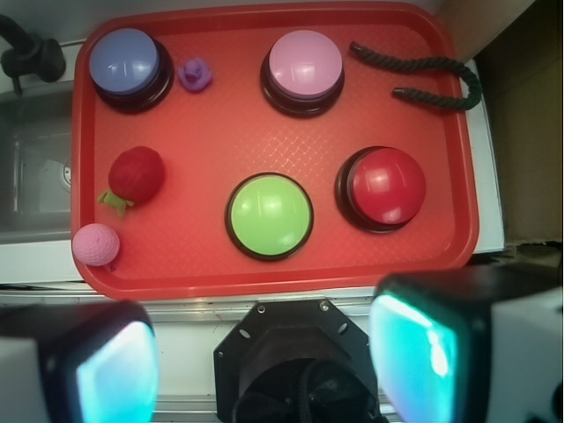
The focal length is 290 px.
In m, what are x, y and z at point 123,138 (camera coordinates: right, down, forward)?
(-0.150, -0.080, 0.298)

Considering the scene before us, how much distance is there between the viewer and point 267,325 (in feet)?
0.901

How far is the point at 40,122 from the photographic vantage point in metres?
0.300

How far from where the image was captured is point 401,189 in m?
0.266

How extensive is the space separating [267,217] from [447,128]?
221 mm

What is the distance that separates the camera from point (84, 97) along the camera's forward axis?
286mm

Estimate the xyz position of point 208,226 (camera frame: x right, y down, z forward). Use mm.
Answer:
(-60, 11, 293)

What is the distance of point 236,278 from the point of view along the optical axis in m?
0.287

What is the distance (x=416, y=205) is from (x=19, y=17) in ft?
1.489

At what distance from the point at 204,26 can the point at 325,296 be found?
0.312m

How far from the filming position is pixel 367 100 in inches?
12.04

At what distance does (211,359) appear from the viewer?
284 mm

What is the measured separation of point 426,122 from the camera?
0.306m

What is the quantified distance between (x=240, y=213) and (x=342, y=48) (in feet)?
0.708

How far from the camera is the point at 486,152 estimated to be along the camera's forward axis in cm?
30.7

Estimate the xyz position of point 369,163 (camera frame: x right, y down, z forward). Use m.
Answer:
(0.095, -0.049, 0.271)

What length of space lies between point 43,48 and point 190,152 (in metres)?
0.195

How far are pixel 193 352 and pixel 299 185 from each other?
19.4cm
